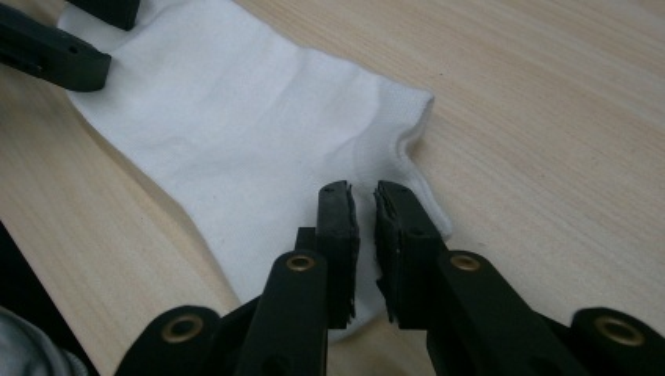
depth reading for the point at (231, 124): 122 mm
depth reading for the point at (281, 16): 160 mm
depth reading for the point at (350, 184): 99 mm
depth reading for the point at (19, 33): 117 mm
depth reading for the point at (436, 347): 67 mm
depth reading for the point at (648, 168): 114 mm
